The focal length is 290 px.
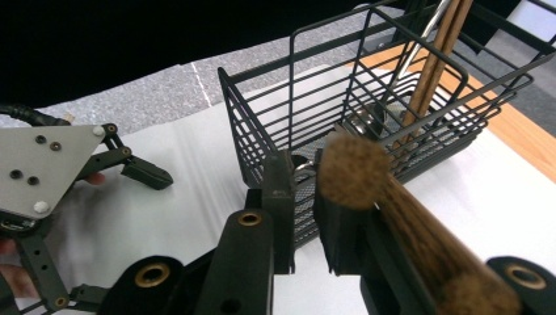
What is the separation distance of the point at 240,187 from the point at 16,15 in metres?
0.925

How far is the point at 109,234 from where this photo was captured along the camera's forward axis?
24.6 cm

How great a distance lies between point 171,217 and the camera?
25.6 cm

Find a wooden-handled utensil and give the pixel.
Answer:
(400, 227)

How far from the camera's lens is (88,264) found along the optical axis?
0.762ft

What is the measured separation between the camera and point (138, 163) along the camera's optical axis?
0.243 metres

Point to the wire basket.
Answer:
(366, 99)

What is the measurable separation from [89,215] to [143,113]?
1.050 metres

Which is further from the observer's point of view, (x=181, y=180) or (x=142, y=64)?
(x=142, y=64)

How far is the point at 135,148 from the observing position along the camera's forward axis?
0.296m

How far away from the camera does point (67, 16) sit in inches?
32.33

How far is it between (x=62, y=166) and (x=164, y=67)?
1.054 meters

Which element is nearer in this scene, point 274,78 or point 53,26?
point 53,26

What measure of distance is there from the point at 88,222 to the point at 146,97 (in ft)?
3.704

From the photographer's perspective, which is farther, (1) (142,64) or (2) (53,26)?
(1) (142,64)

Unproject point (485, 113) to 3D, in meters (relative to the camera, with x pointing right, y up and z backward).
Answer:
(0.173, 0.036, -0.234)

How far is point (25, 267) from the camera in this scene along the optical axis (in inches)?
6.86

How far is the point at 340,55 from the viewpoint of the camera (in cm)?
144.0

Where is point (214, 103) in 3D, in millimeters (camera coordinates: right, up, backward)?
(-272, 233, -1237)
